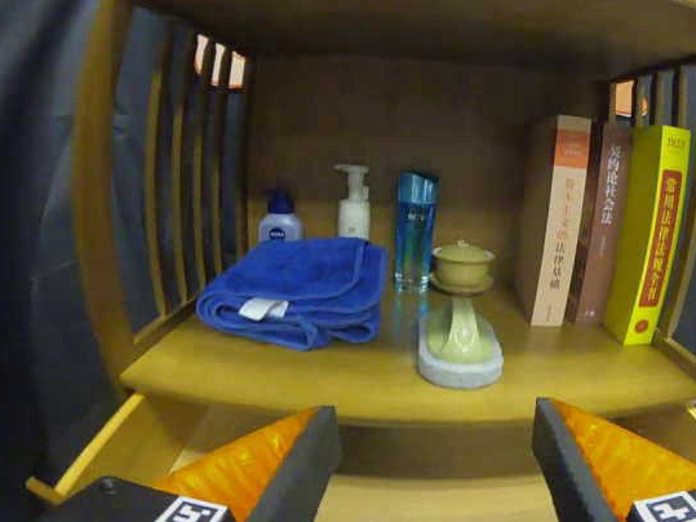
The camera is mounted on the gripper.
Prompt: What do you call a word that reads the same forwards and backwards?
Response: A palindrome

Prompt: Camera distance of the square marker located at column 190, row 516 (inches)?
Response: about 2.8 in

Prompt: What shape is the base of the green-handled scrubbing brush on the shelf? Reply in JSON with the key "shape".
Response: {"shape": "oval"}

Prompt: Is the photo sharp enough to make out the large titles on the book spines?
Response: Yes, the image is a little soft, but the large titles on the spines can still be made out.

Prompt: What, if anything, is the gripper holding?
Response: The gripper is not holding anything; its jaws are open and empty.

